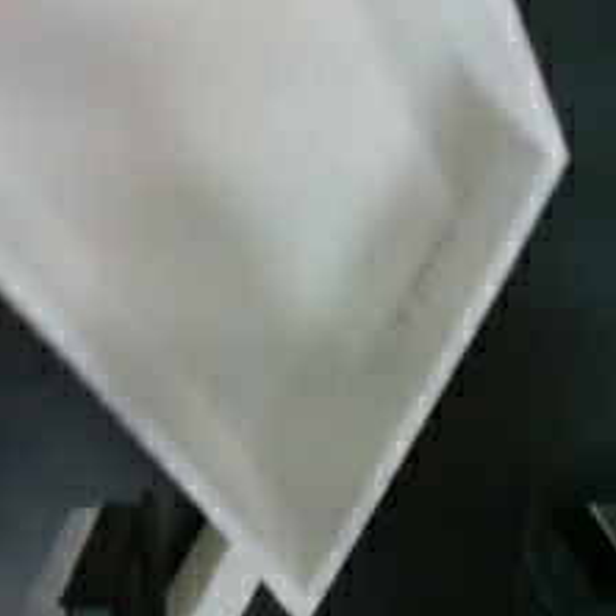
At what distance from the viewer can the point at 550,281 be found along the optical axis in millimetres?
271

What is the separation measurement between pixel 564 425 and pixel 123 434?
0.916 ft

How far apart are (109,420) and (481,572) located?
0.812 ft

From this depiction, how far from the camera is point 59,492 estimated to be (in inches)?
8.43

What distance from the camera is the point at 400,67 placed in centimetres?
20.6

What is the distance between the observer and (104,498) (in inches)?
8.70

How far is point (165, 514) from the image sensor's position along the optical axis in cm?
23.2

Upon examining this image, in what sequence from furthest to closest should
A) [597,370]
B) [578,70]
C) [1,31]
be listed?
[597,370]
[578,70]
[1,31]

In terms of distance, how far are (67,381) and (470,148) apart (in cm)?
19.8

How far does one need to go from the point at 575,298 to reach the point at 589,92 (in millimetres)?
73

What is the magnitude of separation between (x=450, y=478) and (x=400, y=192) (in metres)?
0.123

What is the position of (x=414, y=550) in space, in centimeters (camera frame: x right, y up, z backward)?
(6.9, -8.9, -28.5)

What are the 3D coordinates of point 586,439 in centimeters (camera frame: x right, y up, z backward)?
(19.7, -5.2, -30.9)

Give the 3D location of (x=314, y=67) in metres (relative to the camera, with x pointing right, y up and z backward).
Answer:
(0.003, 0.060, -0.195)

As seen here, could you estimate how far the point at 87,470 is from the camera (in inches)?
8.49

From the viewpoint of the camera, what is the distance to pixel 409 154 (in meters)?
0.214

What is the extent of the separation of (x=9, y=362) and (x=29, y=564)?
6.2cm

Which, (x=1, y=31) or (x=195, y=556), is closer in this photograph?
(x=1, y=31)

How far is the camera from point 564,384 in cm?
29.2

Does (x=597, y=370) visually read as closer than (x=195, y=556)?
No

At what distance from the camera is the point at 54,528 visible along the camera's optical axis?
0.217 m

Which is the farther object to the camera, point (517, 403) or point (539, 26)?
point (517, 403)

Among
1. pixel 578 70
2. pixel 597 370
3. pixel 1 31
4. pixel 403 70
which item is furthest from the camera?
pixel 597 370
